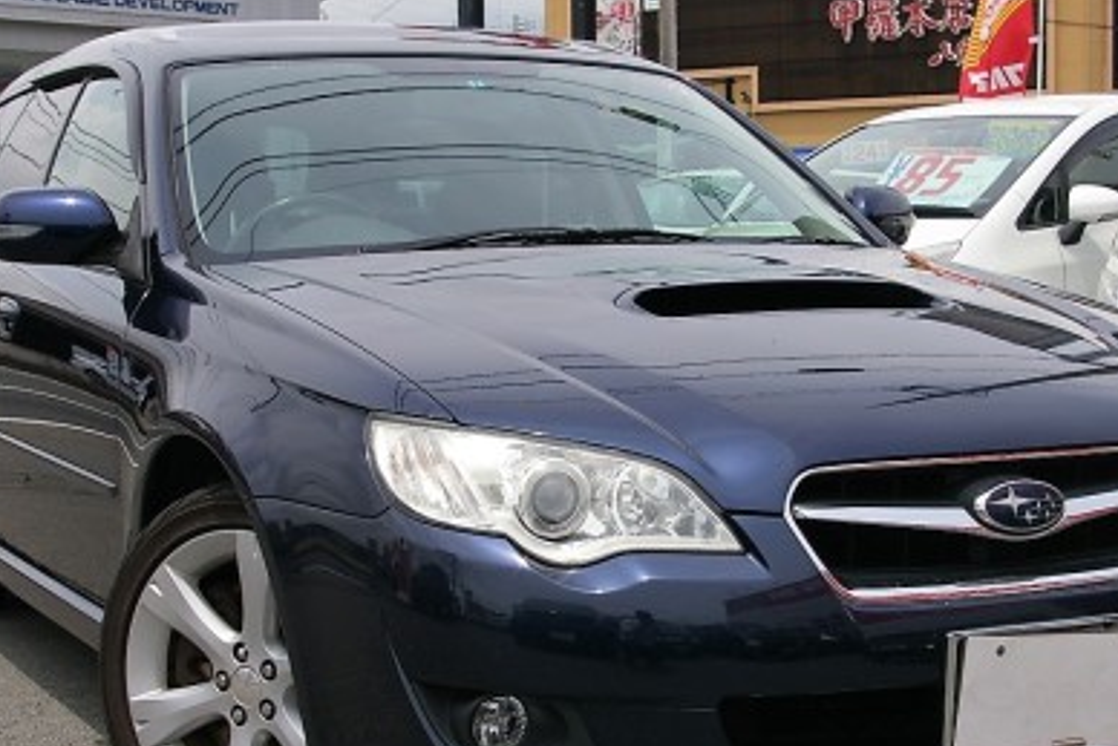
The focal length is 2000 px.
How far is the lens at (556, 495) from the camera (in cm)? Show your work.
Edge pixels: (552, 460), (552, 539)
True span ≈ 9.9 cm
Span in the image = 539 - 460 = 79 px
Distance from the camera = focal length · true span / span in the image = 2000 · 9.9 / 79 = 250.6 cm
